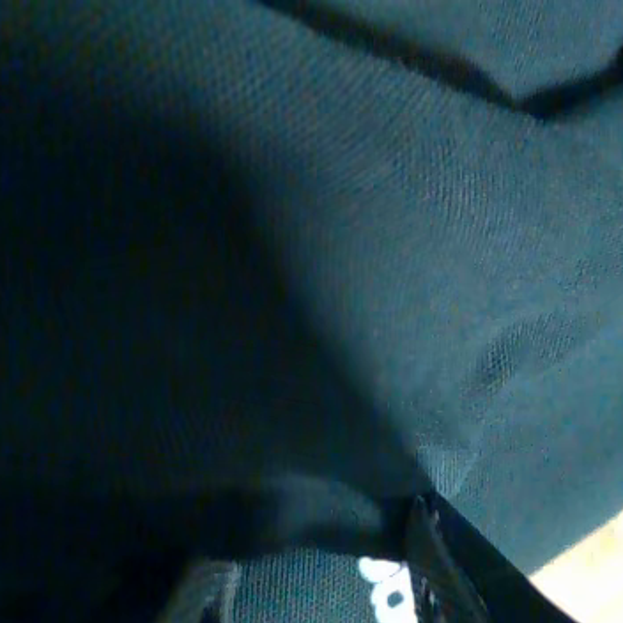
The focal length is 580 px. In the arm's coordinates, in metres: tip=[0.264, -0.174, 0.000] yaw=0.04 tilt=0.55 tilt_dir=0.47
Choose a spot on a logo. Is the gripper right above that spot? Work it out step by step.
Logo: pixel (381, 595)
Spot straight below the gripper: (304, 511)
Error right in the image ≈ 0.014 m
Error up in the image ≈ -0.020 m
Image right, in the arm's axes = (cos(yaw), sin(yaw)) = (cos(0.04), sin(0.04)) = (0.999, 0.040)
Image up, in the arm's axes = (-sin(yaw), cos(yaw)) = (-0.040, 0.999)
Move = error right · image right + error up · image up = 0.014 · (0.999, 0.040) + (-0.020) · (-0.040, 0.999) = (0.015, -0.019) m
New position = tip + move = (0.264, -0.174) + (0.015, -0.019) = (0.279, -0.193) m
Distance to move = √(0.015² + (-0.019)²) = 0.024 m
Lined up (within 0.02 m)? 0.024 ≥ 0.02, so no
